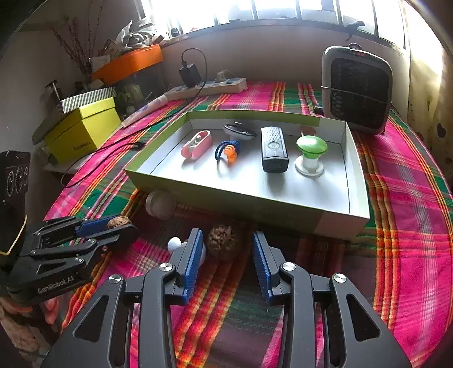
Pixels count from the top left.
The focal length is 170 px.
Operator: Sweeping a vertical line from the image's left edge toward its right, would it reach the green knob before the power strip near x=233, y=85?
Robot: No
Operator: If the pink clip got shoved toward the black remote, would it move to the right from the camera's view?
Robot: Yes
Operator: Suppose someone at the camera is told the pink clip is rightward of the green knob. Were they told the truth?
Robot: No
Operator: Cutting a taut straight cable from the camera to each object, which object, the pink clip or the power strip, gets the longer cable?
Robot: The power strip
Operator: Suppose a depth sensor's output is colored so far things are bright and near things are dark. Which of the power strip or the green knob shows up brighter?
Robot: The power strip
